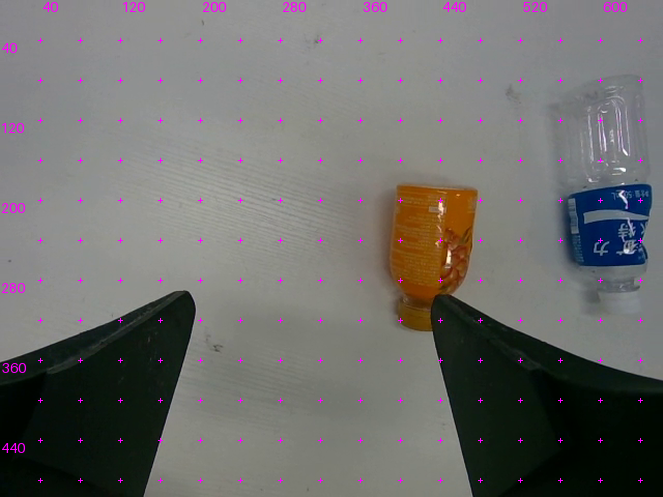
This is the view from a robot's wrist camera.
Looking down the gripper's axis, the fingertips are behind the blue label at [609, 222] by 155 mm.
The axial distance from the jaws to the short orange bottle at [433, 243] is 113 mm.
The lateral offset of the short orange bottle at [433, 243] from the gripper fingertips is 82 mm right.
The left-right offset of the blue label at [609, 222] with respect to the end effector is 243 mm right.
